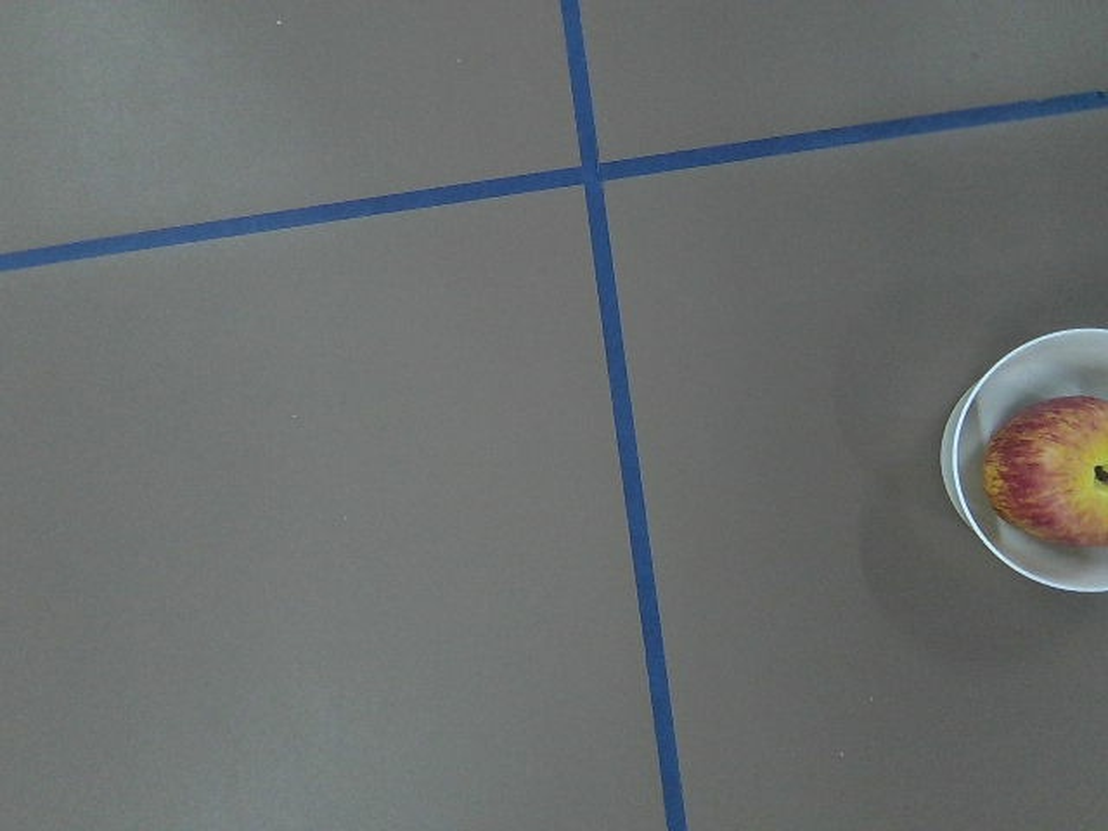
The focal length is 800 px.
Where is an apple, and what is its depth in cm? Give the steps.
Position in the image: (1048, 457)
Endpoints: (1045, 400), (1045, 539)
Span in pixels = 539 - 400 = 139 px
Actual span ≈ 6.4 cm
Distance = focal length · actual span / span in pixels = 800 · 6.4 / 139 = 36.8 cm
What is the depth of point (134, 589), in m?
0.447
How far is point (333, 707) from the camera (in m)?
0.436
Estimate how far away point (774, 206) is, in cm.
42.7
